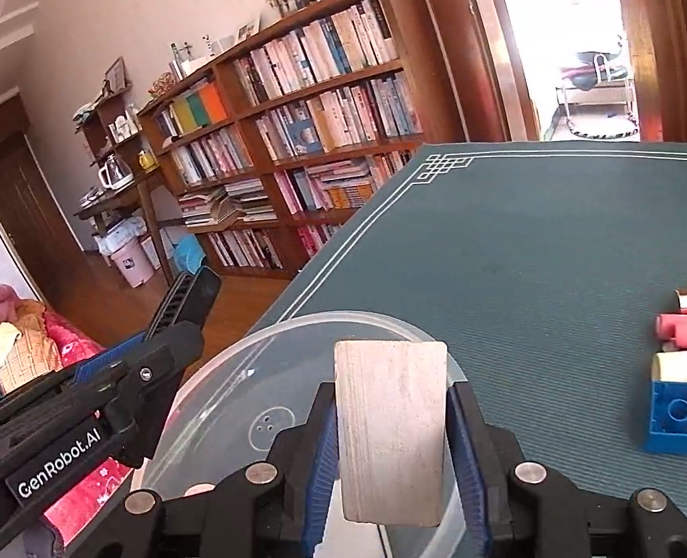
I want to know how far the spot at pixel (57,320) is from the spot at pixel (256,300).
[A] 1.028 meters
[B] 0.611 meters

A

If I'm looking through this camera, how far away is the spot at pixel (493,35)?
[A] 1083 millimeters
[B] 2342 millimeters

A

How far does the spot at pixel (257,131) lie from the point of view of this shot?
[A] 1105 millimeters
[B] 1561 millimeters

B

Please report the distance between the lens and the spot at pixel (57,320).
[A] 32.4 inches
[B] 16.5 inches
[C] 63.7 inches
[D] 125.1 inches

C

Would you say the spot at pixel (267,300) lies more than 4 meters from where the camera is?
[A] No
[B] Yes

A

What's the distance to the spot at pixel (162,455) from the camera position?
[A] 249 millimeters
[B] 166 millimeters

A

